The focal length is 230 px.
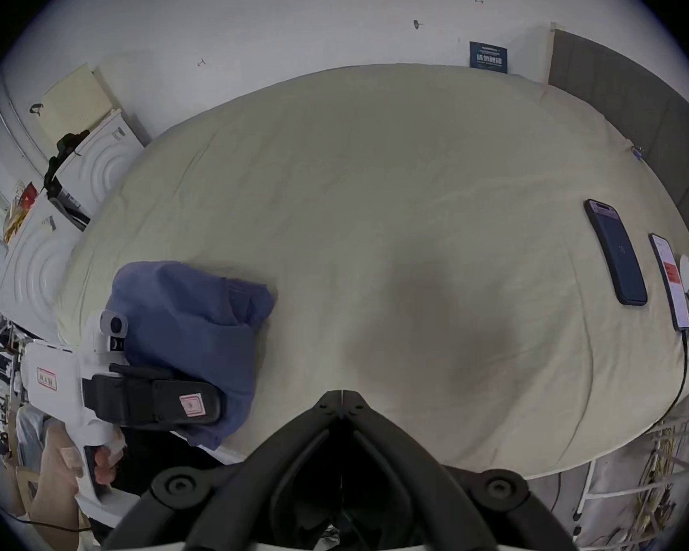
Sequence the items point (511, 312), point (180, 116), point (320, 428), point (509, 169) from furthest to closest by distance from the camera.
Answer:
point (180, 116), point (509, 169), point (511, 312), point (320, 428)

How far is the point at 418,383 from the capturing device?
15.2cm

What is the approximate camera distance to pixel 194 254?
26.0 centimetres

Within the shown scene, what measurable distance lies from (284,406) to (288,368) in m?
0.032

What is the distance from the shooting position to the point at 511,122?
292 millimetres

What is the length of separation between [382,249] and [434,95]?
0.426m

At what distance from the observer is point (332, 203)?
0.818 ft

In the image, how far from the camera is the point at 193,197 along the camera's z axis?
0.333m

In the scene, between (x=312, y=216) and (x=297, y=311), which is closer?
(x=297, y=311)

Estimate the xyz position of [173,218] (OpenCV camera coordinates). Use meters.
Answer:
(-0.288, -0.101, 0.318)

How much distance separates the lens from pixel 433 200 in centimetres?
22.7

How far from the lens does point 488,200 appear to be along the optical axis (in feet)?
0.708

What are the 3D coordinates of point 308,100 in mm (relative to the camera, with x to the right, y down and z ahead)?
(-88, -433, 465)

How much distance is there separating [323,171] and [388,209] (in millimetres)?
111

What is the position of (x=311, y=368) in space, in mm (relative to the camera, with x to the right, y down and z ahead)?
(-26, 73, 172)

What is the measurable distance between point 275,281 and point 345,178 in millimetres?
148

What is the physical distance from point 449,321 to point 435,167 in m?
0.191

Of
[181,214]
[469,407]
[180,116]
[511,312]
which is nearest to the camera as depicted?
[469,407]

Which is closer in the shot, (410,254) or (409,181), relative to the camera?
(410,254)

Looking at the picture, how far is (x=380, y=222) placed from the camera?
225 millimetres

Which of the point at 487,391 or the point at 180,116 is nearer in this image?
the point at 487,391

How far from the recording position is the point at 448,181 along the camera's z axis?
23.8 cm

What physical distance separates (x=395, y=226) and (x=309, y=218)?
0.092 metres
